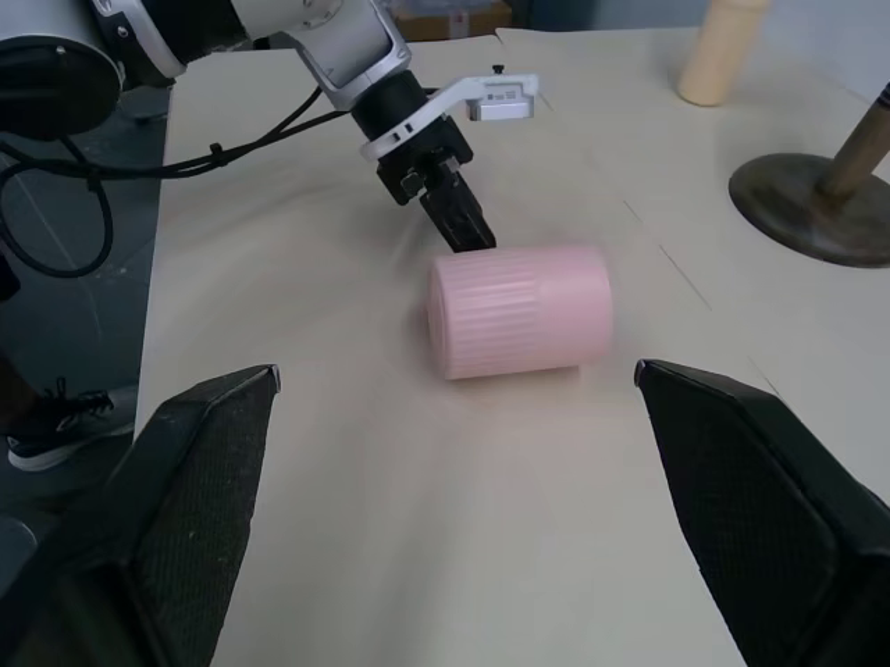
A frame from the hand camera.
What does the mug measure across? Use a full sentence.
The mug is approximately 72 mm in width.
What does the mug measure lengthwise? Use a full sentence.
Along its longest axis, the mug measures 101 mm.
